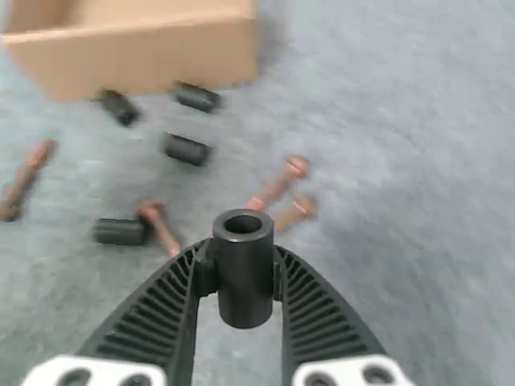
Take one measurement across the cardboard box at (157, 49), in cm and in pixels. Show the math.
True span ≈ 18.5 cm
Edges: (8, 49), (256, 49)
Span in pixels = 256 - 8 = 248 px
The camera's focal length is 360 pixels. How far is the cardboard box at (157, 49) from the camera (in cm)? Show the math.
Depth = focal length * true span / span in pixels = 360 * 18.5 / 248 = 26.9 cm
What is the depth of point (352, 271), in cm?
24.5
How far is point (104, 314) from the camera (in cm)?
24.2
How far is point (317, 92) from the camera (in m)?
0.313
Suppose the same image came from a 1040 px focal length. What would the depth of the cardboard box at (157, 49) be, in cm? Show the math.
Depth = focal length * true span / span in pixels = 1040 * 18.5 / 248 = 77.6 cm
